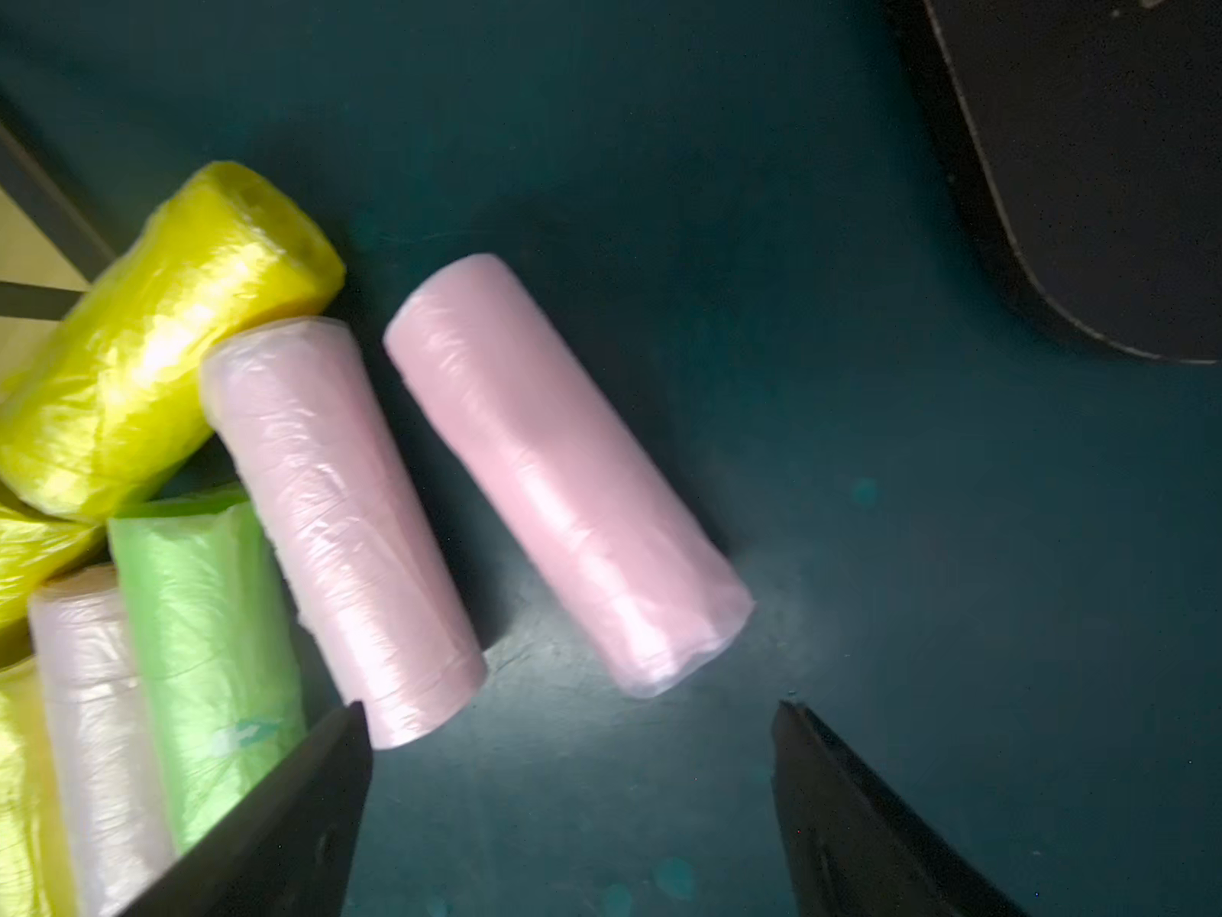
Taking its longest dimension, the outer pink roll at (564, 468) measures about 13.5 centimeters.
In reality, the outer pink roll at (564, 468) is 4.9 centimeters wide.
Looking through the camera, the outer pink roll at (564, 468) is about 15.4 centimeters away.
